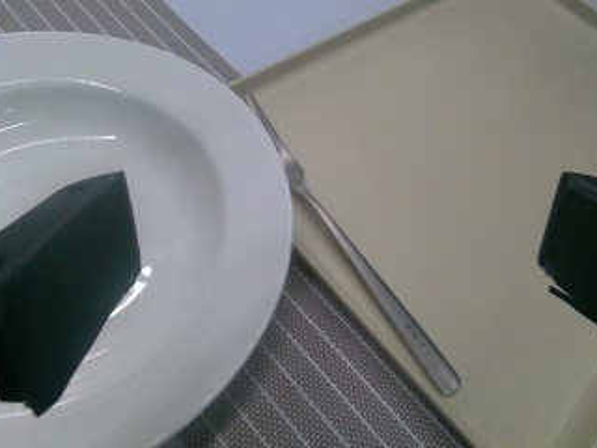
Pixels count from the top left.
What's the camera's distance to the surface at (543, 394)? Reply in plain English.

In camera coordinates, the surface at (543, 394) has a depth of 200 millimeters.

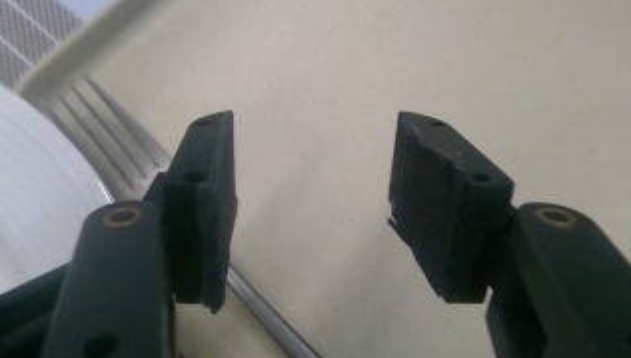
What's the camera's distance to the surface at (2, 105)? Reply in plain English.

In camera coordinates, the surface at (2, 105) has a depth of 117 millimeters.

